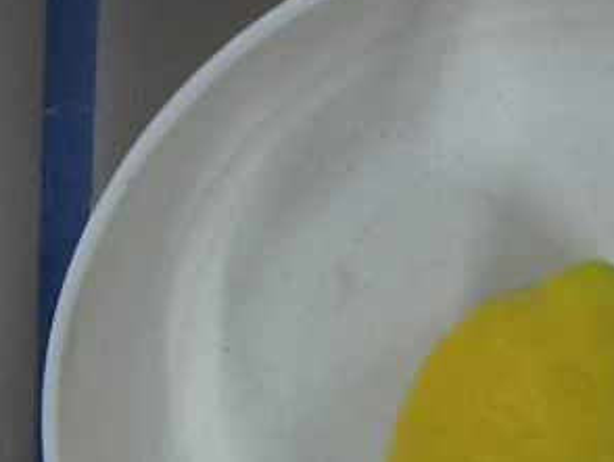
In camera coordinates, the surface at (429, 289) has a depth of 19.5 centimeters.
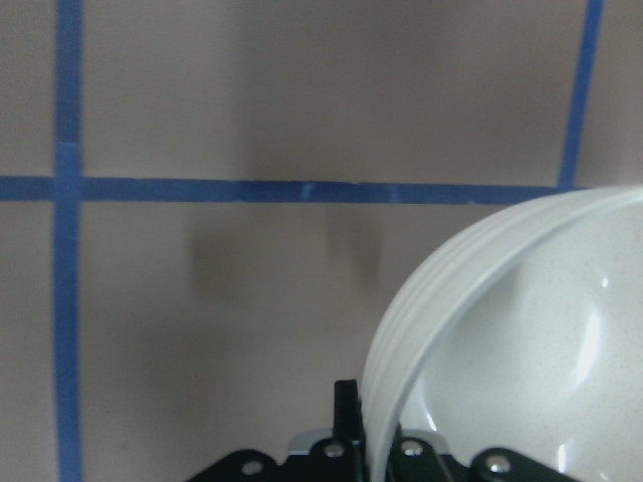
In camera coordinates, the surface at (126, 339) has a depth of 20.8 centimeters.
